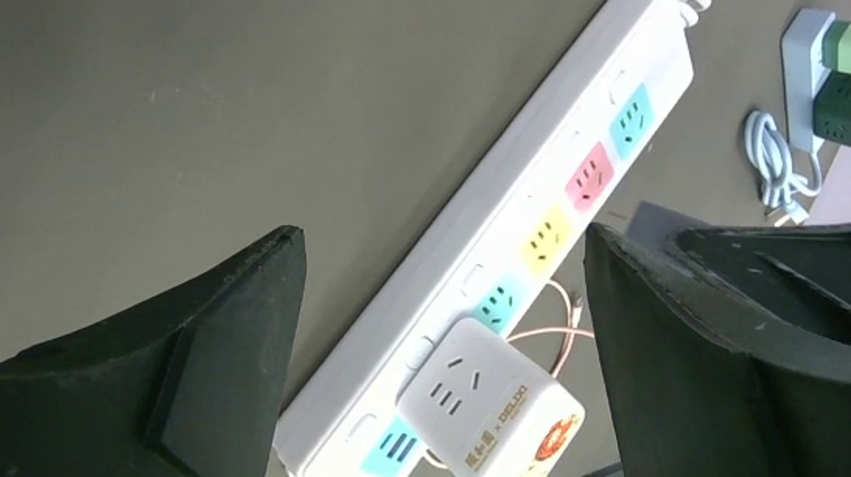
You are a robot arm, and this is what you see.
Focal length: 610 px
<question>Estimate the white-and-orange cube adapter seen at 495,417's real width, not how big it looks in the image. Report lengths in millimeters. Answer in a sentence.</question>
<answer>The true width of the white-and-orange cube adapter seen at 495,417 is 73 mm.</answer>
